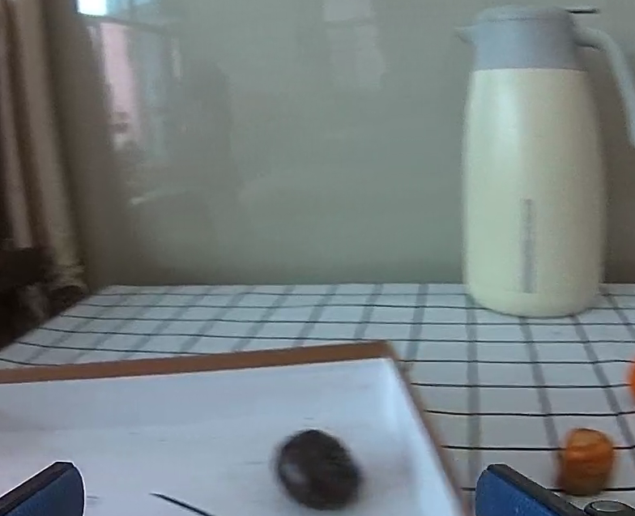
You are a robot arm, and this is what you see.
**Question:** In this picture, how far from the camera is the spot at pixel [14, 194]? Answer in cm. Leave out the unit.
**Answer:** 69.1

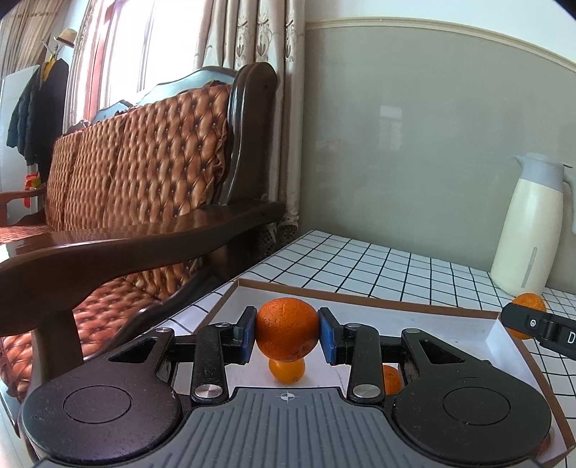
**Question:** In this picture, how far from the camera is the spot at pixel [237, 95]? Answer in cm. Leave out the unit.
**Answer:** 49.1

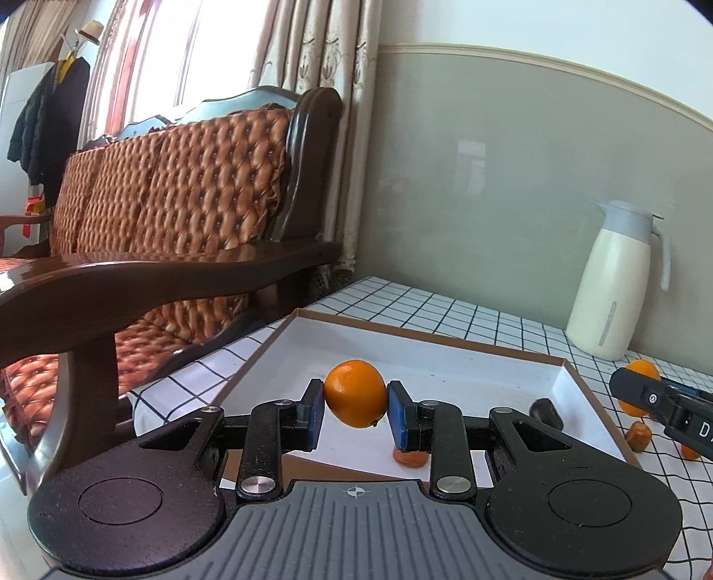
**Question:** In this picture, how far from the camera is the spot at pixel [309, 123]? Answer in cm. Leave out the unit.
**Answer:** 56.3

